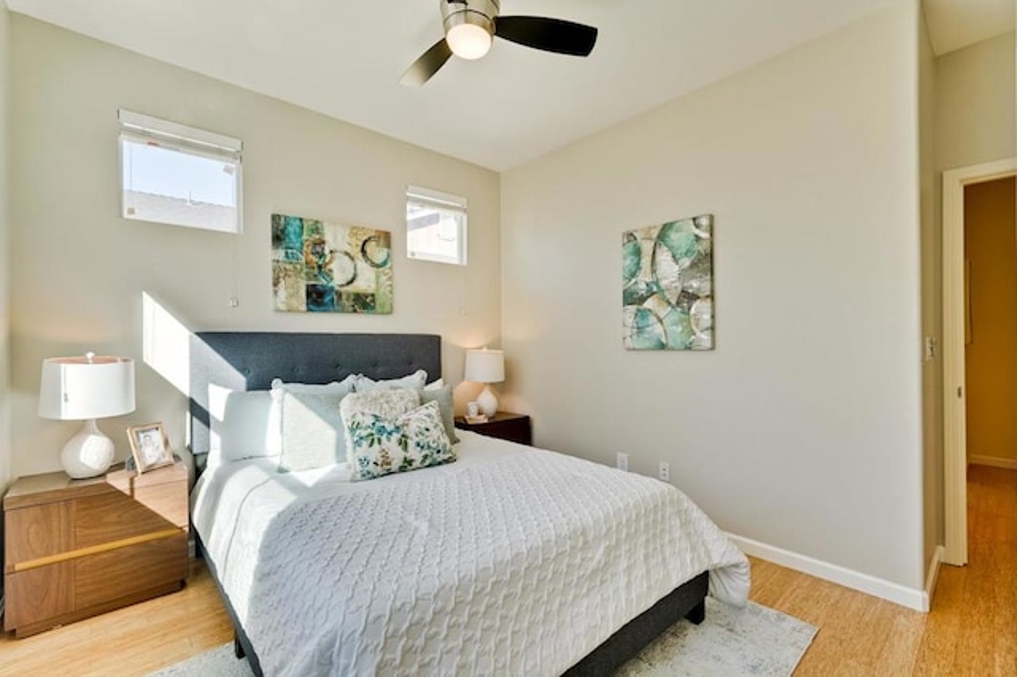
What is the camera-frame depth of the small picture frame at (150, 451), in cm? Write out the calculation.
Edge pixels: (145, 424), (155, 469)
True span across the line of sight ≈ 23.6 cm
Apparent span = √((155 − 145)² + (469 − 424)²) = 46 px
Focal length ≈ 470 px
Distance from the camera = focal length × true span / apparent span = 470 × 23.6 / 46 = 241.1 cm
